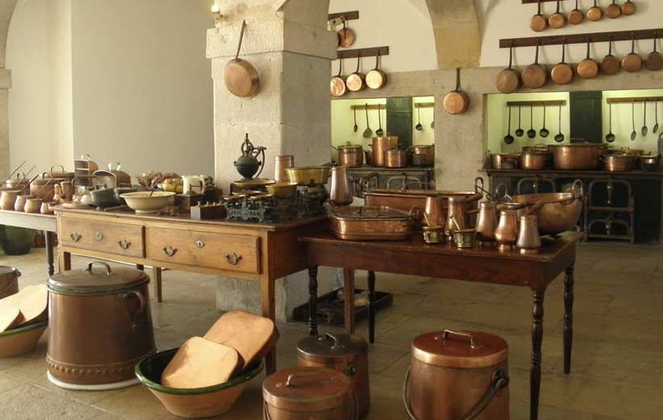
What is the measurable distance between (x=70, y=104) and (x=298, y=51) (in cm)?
506

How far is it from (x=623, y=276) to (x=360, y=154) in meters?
4.56

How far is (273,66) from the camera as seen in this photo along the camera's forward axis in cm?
492

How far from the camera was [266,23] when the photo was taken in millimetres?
4899

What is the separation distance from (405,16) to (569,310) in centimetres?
712

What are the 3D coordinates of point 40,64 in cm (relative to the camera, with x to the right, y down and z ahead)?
(-383, -192, 897)

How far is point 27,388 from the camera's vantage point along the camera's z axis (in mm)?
3733

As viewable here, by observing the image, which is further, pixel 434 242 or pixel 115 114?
pixel 115 114

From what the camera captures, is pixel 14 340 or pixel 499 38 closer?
pixel 14 340

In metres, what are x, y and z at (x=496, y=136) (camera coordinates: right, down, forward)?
(2.41, -1.07, 10.09)

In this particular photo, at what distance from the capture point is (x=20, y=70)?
876 centimetres

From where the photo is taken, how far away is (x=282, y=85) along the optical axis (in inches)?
193

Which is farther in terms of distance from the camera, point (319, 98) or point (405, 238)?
point (319, 98)

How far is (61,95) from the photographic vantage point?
355 inches

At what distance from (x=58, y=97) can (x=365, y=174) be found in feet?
14.2

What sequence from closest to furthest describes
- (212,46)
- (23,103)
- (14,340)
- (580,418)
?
(580,418)
(14,340)
(212,46)
(23,103)

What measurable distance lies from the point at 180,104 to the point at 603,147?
6206 millimetres

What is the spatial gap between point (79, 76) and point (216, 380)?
22.3ft

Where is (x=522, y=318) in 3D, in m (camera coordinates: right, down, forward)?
(1.41, 0.80, 5.11)

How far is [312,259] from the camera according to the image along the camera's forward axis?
3.81 metres

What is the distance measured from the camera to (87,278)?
3779 mm

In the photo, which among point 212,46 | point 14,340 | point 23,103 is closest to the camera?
point 14,340

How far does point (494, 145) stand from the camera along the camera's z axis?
10.0m
